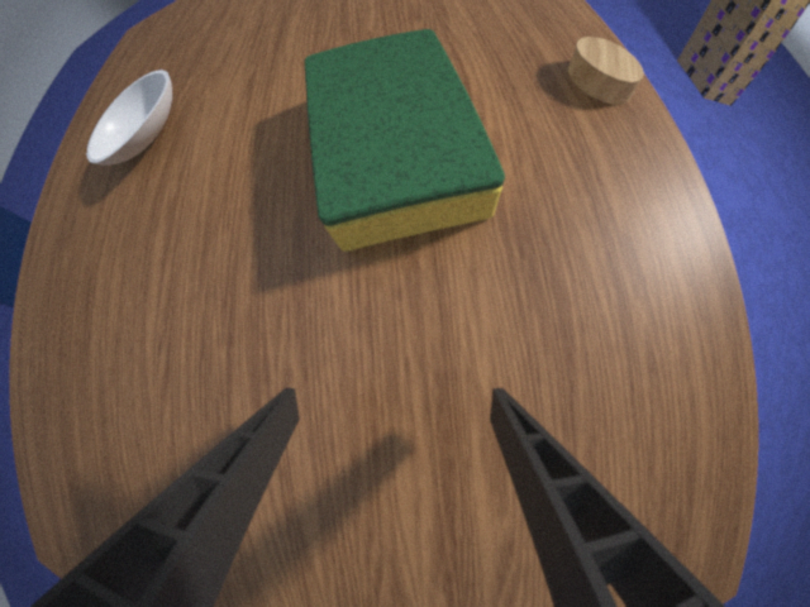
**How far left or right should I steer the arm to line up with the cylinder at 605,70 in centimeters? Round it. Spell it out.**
right: twelve centimetres

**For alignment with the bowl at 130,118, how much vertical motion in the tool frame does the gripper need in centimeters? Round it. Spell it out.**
up: sixteen centimetres

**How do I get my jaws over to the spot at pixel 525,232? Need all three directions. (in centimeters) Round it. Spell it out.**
right: six centimetres, up: five centimetres and forward: five centimetres

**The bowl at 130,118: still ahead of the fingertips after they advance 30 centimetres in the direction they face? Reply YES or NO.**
NO

